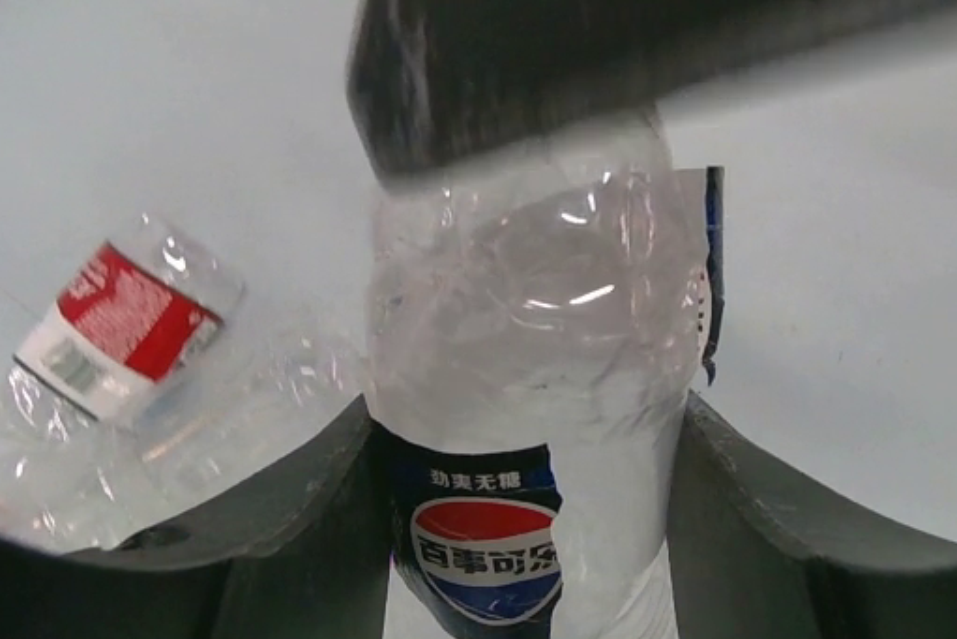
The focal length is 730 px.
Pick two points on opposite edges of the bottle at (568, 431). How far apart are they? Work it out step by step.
Real size ≈ 4.9 cm
Edges: (375, 431), (678, 431)
Size in pixels = 678 − 375 = 303 px
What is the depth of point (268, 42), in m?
0.42
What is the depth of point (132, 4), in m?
0.46
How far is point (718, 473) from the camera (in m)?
0.10
